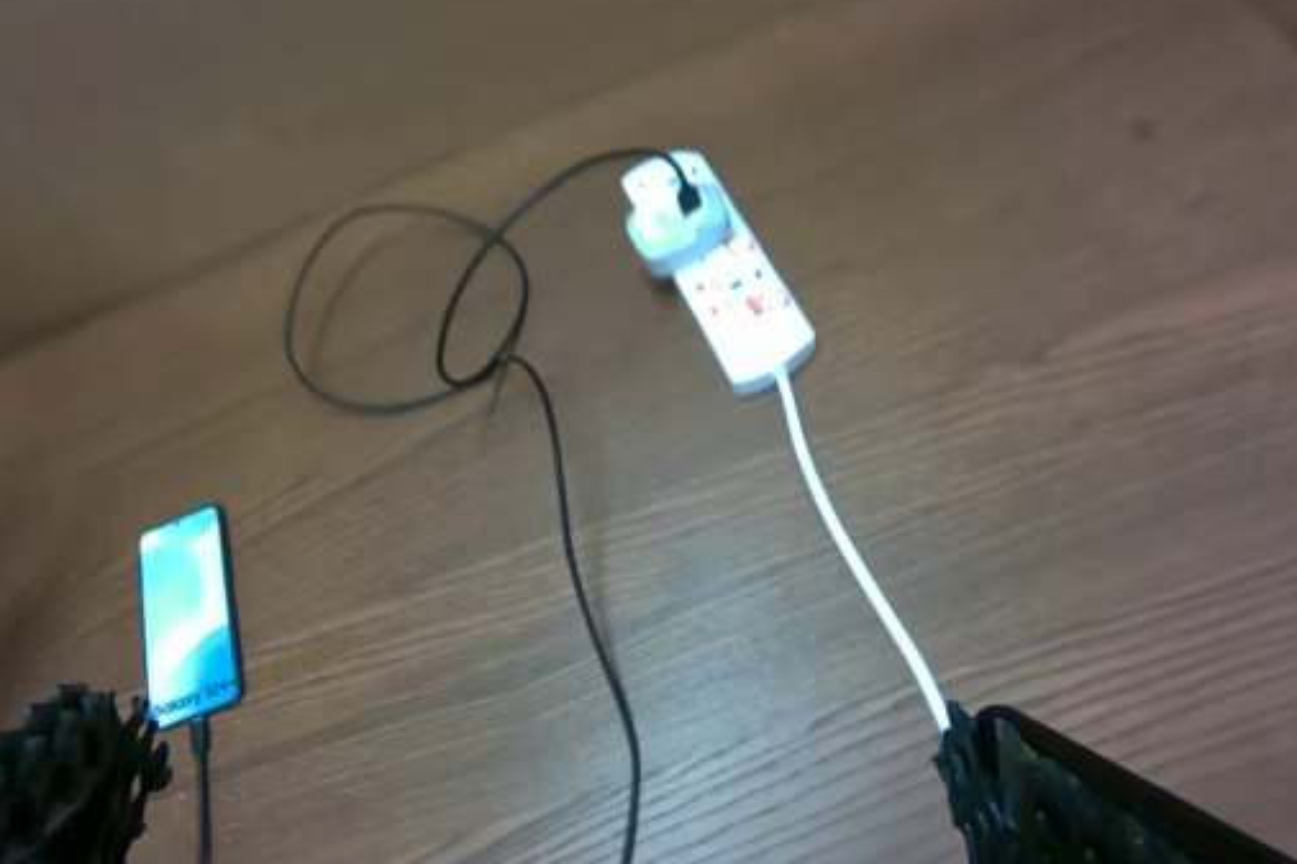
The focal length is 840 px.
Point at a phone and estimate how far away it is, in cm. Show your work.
Pixel: (190, 621)
Endpoints: (178, 519), (198, 715)
Span in the image = √((198 - 178)² + (715 - 519)²) = 197 px
True span ≈ 15.4 cm
Depth = focal length × true span / span in the image = 840 × 15.4 / 197 = 65.7 cm
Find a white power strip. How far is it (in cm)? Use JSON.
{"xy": [736, 293], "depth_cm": 57.8}
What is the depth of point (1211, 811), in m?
0.413
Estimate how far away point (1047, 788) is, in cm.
8.0
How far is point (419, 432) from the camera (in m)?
0.634
